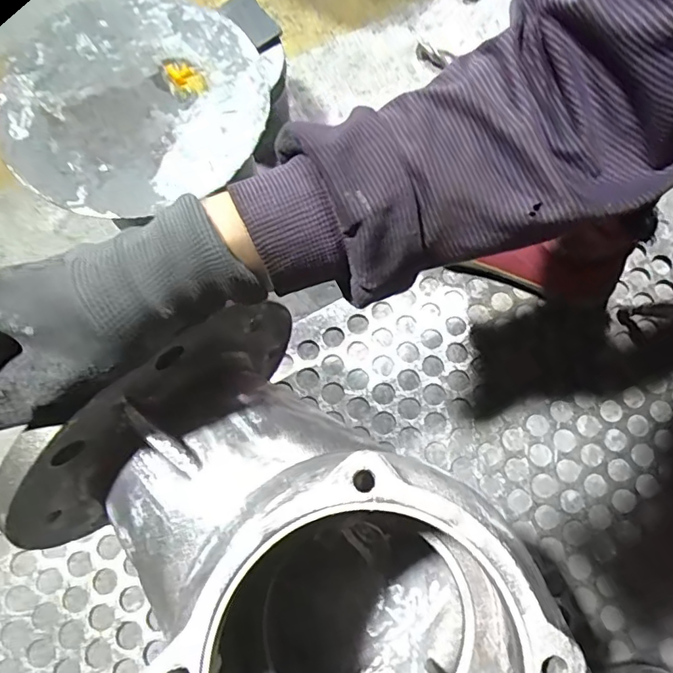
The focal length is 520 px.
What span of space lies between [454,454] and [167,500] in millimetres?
265

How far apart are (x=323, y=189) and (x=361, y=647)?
1.155 ft

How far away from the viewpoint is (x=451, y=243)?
0.806 ft

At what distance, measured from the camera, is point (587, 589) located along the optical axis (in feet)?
1.385

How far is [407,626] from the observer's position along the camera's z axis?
40.3 cm

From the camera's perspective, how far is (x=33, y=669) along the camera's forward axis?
41.8 cm

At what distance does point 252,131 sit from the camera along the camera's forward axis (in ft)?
1.034

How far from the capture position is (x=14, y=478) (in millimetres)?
259

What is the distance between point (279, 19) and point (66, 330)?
1.680ft

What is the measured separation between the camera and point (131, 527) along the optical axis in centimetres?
29.5

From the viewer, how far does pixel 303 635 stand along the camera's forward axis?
1.307 feet

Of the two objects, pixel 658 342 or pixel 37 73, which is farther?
pixel 658 342

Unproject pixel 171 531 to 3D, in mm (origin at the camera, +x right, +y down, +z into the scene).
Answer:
(-88, 105, 283)

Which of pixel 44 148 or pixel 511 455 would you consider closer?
pixel 44 148

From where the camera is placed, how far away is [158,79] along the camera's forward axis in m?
0.326

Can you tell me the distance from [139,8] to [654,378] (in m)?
0.504

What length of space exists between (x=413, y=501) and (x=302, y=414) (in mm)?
104

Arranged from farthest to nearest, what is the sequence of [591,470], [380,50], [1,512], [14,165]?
[380,50]
[591,470]
[14,165]
[1,512]

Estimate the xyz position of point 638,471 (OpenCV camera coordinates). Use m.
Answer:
(0.274, 0.122, 0.453)

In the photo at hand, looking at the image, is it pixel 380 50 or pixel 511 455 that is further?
pixel 380 50

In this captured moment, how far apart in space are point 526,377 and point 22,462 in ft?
1.321

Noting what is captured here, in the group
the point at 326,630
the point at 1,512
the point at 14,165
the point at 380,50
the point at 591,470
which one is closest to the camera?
the point at 1,512

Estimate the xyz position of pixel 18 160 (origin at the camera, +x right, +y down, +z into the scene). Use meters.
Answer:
(-0.177, -0.098, 0.309)
